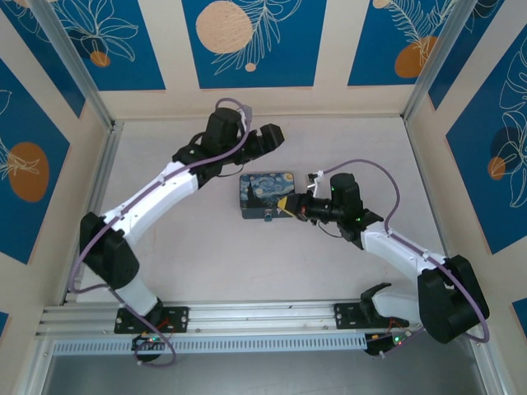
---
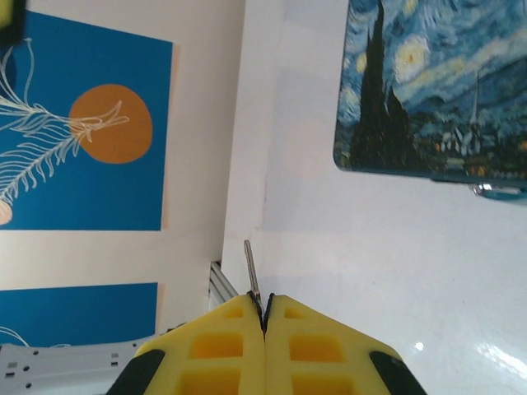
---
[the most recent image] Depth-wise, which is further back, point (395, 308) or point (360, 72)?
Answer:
point (395, 308)
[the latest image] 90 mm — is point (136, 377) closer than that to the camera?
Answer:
yes
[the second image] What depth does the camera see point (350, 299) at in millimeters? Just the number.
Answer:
315
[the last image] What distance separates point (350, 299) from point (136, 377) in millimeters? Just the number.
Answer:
290
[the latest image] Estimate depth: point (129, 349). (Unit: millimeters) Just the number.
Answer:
413
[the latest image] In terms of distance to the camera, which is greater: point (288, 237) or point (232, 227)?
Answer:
point (232, 227)
